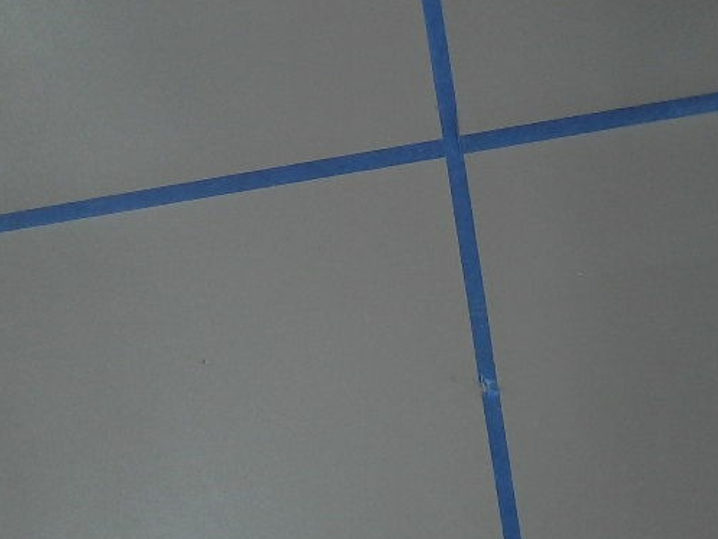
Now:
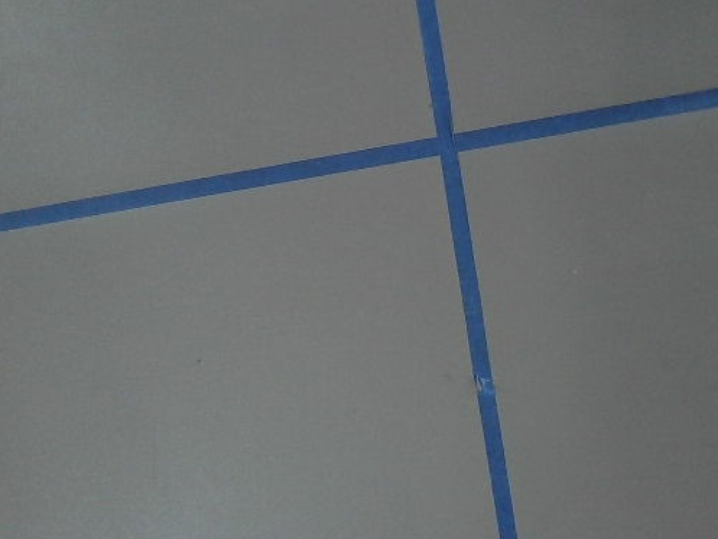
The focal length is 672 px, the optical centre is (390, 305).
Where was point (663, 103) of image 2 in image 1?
[669, 106]
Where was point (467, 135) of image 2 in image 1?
[473, 136]
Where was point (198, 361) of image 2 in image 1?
[204, 362]
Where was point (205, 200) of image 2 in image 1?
[212, 200]
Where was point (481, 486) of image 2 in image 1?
[485, 487]
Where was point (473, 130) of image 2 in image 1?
[479, 132]
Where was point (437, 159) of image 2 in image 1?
[442, 161]
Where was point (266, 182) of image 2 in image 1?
[272, 183]
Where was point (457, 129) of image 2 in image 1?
[463, 131]
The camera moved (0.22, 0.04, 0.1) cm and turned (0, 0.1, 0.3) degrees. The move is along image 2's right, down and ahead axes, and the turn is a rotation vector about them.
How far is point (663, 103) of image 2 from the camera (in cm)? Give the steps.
In image 1: (669, 106)
Lens distortion: small
Corrected for the turn = (669, 106) rotated by (0, -0.1, -0.3) degrees = (667, 105)
Disparity in x = 667 - 663 = 4 px, too small to triangulate
Estimated depth ≈ 35.9 cm
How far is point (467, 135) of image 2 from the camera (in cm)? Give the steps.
In image 1: (473, 136)
Lens distortion: small
Corrected for the turn = (473, 136) rotated by (0, -0.1, -0.3) degrees = (471, 136)
Disparity in x = 471 - 467 = 4 px, too small to triangulate
Estimated depth ≈ 36.6 cm
